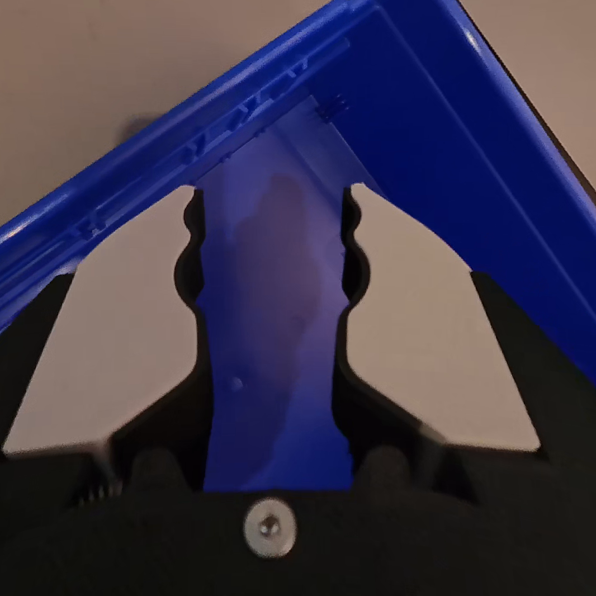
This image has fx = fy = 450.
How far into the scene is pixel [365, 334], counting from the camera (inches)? 3.2 in
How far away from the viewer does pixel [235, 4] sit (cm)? 21.4 cm
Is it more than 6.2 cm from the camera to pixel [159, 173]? yes
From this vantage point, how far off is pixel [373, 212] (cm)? 11.1 cm
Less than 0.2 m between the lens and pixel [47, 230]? yes
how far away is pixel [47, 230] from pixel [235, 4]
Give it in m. 0.171 m
